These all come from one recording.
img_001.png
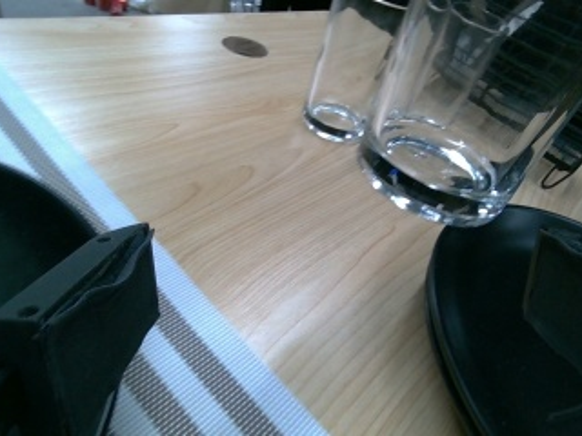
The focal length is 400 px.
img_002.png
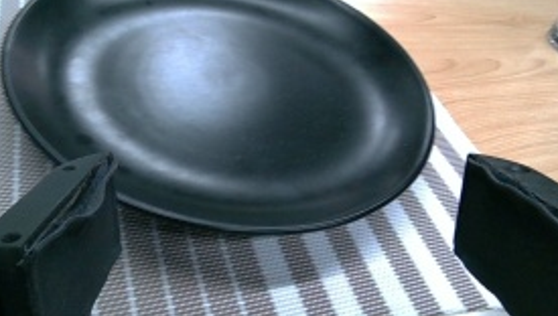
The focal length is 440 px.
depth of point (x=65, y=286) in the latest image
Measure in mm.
68
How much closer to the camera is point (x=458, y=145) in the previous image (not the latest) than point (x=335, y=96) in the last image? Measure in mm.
132
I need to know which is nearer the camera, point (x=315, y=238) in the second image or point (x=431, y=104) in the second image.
point (x=315, y=238) in the second image
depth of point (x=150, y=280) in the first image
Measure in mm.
86
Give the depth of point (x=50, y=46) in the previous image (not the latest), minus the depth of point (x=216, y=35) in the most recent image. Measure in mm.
55
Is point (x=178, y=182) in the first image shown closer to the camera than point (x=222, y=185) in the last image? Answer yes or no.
no
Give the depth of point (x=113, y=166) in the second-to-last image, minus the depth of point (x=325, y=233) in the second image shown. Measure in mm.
44
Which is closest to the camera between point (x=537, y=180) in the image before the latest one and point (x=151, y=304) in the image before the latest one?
point (x=151, y=304) in the image before the latest one
